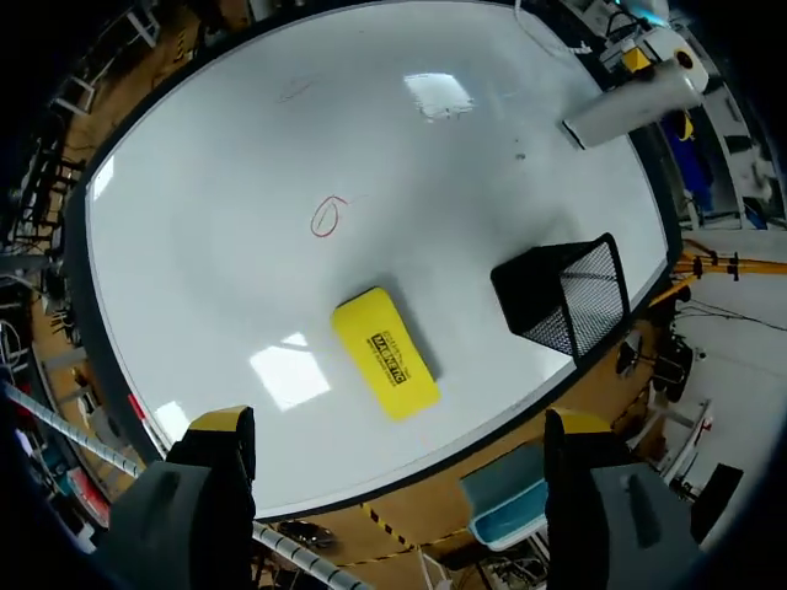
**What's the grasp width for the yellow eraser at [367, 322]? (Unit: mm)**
47 mm

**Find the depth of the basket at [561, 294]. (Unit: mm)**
142 mm

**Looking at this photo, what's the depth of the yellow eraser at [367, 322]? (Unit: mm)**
197 mm

